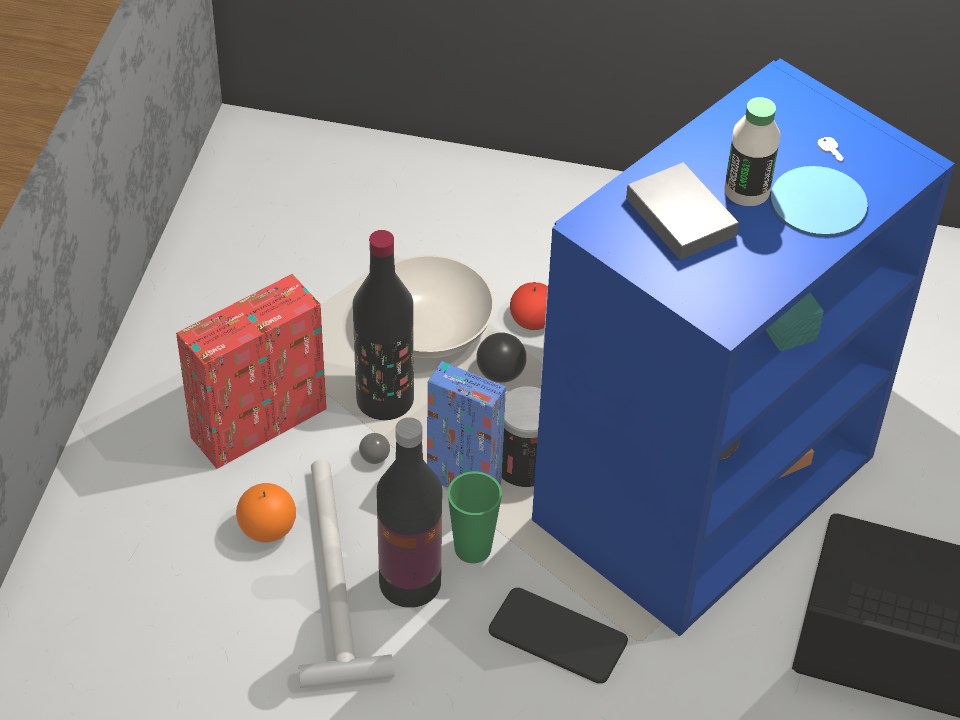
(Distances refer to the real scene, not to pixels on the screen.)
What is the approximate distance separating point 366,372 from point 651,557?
45.5 centimetres

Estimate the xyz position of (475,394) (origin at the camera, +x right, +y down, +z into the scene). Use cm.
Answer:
(-0.5, 4.1, 239.8)

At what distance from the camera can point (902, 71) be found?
8.811 ft

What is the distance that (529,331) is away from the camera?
272.6cm

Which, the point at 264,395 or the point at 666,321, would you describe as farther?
the point at 264,395

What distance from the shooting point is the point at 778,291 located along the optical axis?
2.069m

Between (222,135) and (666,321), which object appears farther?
(222,135)

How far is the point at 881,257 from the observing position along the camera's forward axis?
7.675ft

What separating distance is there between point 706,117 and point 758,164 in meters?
0.157

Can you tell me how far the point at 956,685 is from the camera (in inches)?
88.57

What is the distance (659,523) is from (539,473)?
199 mm

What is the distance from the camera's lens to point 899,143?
2218mm

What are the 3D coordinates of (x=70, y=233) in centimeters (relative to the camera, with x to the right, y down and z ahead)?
(-50.1, -15.5, 245.3)

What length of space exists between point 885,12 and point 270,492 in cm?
101.3

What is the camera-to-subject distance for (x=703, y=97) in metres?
2.795

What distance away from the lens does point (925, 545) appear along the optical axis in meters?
2.493

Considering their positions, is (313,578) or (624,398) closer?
(624,398)

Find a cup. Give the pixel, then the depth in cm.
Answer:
(474, 514), 238.2 cm
